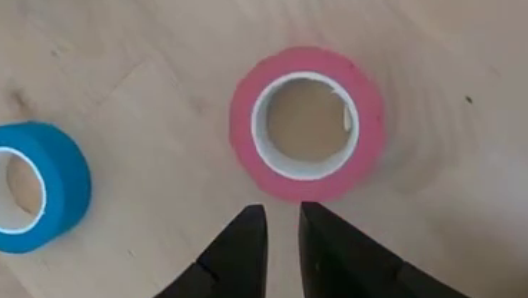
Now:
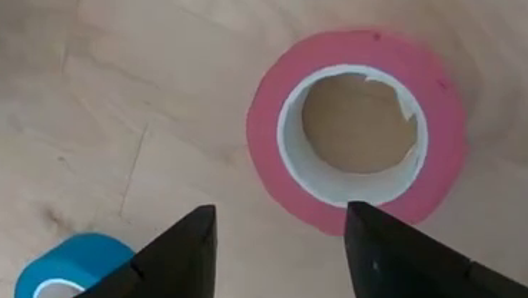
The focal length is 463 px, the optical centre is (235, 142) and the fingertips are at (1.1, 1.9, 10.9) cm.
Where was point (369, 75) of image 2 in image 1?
[336, 89]
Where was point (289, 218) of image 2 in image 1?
[237, 172]
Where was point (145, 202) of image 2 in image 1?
[113, 119]
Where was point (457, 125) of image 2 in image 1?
[374, 149]
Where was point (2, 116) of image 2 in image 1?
out of view
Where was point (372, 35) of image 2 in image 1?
[349, 64]
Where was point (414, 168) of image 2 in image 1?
[332, 167]
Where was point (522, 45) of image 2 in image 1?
[431, 114]
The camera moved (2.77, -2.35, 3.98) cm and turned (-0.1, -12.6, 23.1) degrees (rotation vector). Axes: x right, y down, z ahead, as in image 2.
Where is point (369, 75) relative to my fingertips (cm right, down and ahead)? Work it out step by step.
In image 1: (336, 89)
Lens distortion: small
With the camera's turn undone = (336, 89) rotated by (0.1, 12.6, -23.1) degrees = (415, 25)
Parallax in y = 25 − 75 = -50 px
Pixels from centre = 25 − 142 = -117 px
Depth = (focal length × move down − pixels from centre × move ahead) / parallax = (463 × (-2.35) − (-117) × 3.98) / (-50) = (-1088.05 − (-465.66)) / (-50) = -622.39 / (-50) = 12.4 cm
Right of the camera = (x − centre x) × depth / focal length = (369 − 235) × 12.4 / 463 = 3.6 cm
Down from the camera = (y − centre y) × depth / focal length = (75 − 142) × 12.4 / 463 = -1.8 cm
From the fingertips = (right, down, depth) − fingertips = (3.6, -1.8, 12.4) − (1.1, 1.9, 10.9) = (2.5, -3.7, 1.5) cm
Between the fingers? no
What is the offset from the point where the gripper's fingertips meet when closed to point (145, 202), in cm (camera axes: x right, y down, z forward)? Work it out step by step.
In image 1: (113, 119)
Lens distortion: small
With the camera's turn undone = (113, 119) rotated by (0.1, 12.6, -23.1) degrees = (215, 147)
Parallax in x = 215 − 145 = 70 px
Pixels from centre = 215 − 235 = -20 px
Depth = (focal length × move right − pixels from centre × move ahead) / parallax = (463 × 2.77 − (-20) × 3.98) / 70 = (1282.51 − (-79.6)) / 70 = 1362.11 / 70 = 19.5 cm
Right of the camera = (x − centre x) × depth / focal length = (145 − 235) × 19.5 / 463 = -3.8 cm
Down from the camera = (y − centre y) × depth / focal length = (202 − 142) × 19.5 / 463 = 2.5 cm
From the fingertips = (right, down, depth) − fingertips = (-3.8, 2.5, 19.5) − (1.1, 1.9, 10.9) = (-4.9, 0.6, 8.6) cm
Between the fingers? no
